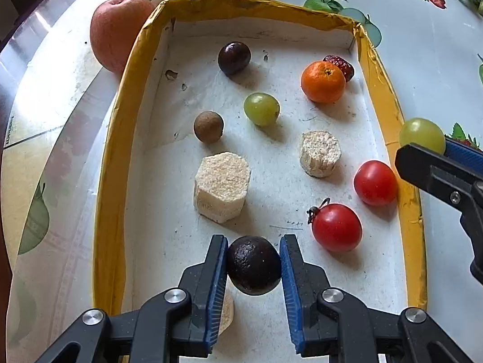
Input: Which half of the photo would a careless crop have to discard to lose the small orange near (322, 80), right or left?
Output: right
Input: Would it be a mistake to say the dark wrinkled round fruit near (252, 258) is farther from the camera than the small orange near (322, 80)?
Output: yes
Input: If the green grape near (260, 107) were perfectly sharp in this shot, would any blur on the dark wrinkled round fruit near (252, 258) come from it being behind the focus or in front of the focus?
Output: in front of the focus
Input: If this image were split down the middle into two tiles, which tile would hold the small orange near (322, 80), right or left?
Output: right
